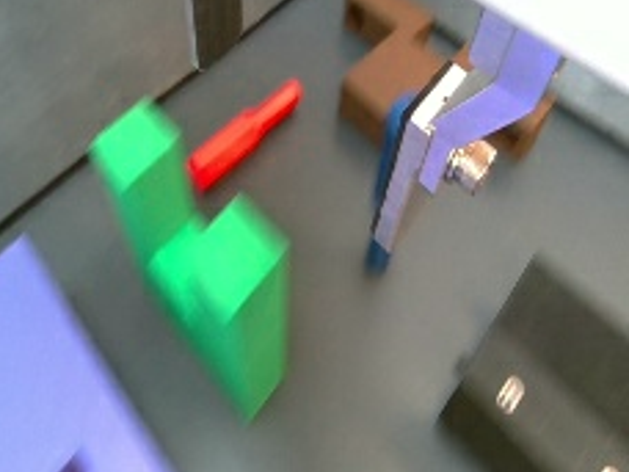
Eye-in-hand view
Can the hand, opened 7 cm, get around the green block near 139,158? yep
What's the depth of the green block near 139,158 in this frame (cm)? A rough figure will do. approximately 20 cm
